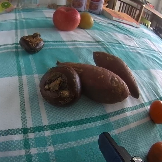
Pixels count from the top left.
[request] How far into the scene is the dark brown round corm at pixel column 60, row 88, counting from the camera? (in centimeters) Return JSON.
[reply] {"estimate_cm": 12.6}
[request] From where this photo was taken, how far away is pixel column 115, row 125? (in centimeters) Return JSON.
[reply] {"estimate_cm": 14.2}
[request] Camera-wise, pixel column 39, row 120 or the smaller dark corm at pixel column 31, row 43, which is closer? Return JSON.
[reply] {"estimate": "pixel column 39, row 120"}
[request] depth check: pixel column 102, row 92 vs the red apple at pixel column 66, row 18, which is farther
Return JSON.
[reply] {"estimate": "red apple at pixel column 66, row 18"}
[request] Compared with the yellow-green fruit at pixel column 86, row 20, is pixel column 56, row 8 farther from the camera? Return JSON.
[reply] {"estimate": true}
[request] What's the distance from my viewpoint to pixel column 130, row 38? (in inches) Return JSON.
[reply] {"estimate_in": 15.5}
